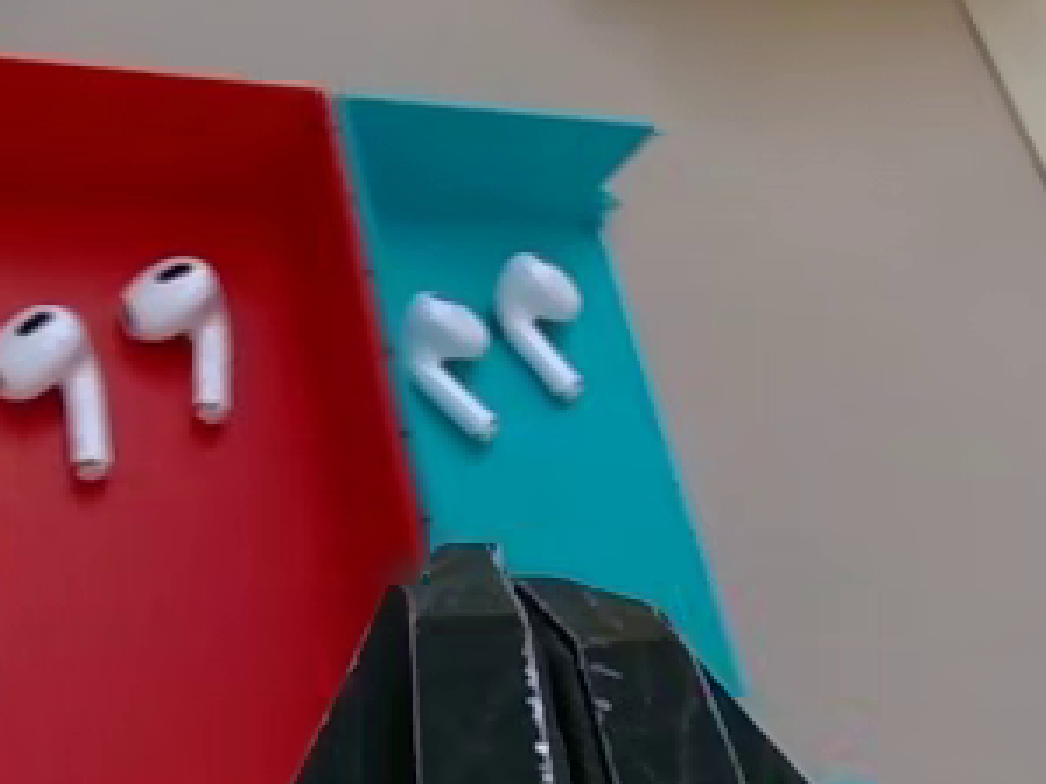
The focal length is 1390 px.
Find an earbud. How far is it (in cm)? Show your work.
Location: (36, 355)
Endpoints: (3, 325), (107, 424)
Size in pixels = √((107 − 3)² + (424 − 325)²) = 144 px
Actual size ≈ 2.4 cm
Distance = focal length × actual size ÷ size in pixels = 1390 × 2.4 ÷ 144 = 23.2 cm
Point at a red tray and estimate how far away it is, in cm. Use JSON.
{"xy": [145, 635], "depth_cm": 22.9}
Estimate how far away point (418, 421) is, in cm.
27.0
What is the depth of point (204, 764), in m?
0.222
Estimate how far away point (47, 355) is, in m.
0.236
